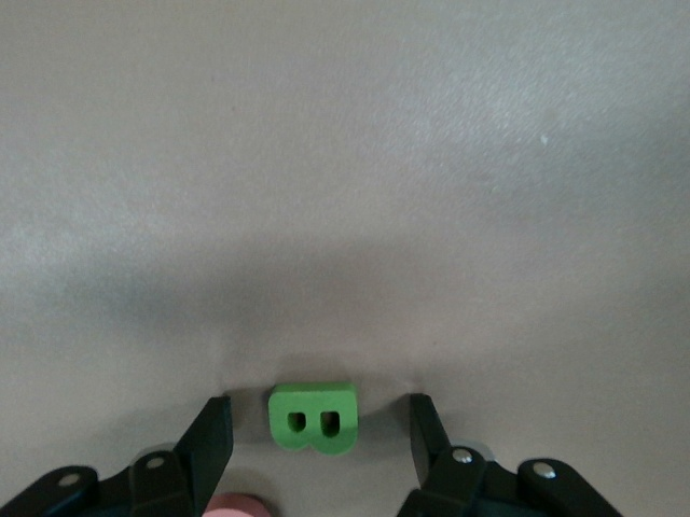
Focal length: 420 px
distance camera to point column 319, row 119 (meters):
0.141
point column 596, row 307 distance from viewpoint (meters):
0.146
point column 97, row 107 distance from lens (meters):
0.142
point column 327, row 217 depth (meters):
0.145
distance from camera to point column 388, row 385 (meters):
0.152
